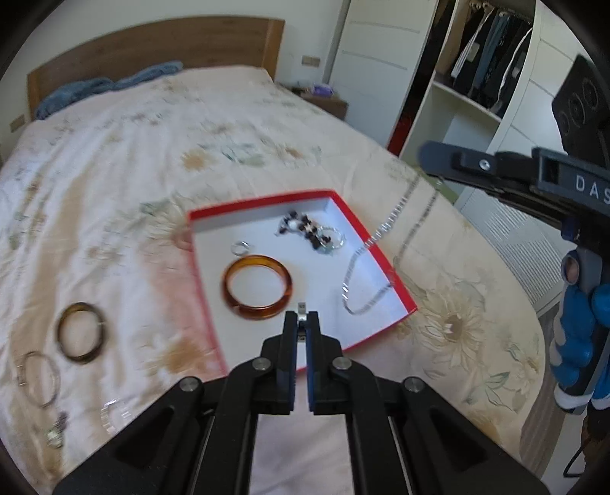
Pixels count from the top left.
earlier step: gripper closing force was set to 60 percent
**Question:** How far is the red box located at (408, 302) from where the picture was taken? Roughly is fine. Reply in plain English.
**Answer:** 241 mm or so.

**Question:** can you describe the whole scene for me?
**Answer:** it's a bedroom with a pale floral cover on the bed and an open wardrobe of hanging clothes behind it. several pieces of jewelry are in and around a shallow box on the bed. dark gripper jaws reach in from the bottom, and a gloved hand with another gripper shows at the right.

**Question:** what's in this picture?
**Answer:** a bed with a floral cover has a shallow red-edged box and some jewelry on it, with gripper jaws in the foreground and another gripper at the right.

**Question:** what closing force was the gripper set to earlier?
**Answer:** it was set to 60 percent.

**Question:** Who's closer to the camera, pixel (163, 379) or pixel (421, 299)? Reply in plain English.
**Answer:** Going with pixel (163, 379).

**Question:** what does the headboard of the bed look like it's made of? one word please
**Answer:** wood

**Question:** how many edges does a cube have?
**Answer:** a cube has 12 edges.

